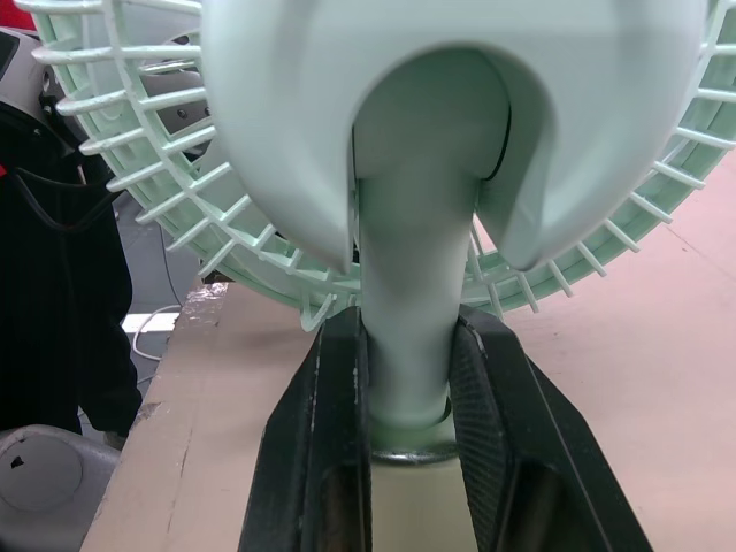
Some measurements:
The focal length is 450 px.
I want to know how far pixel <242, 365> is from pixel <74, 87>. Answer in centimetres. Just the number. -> 17.2
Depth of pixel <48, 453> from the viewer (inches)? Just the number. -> 12.2
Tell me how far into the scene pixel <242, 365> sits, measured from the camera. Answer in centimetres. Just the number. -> 23.7
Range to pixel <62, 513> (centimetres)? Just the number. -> 30.7
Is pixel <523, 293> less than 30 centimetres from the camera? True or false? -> True.
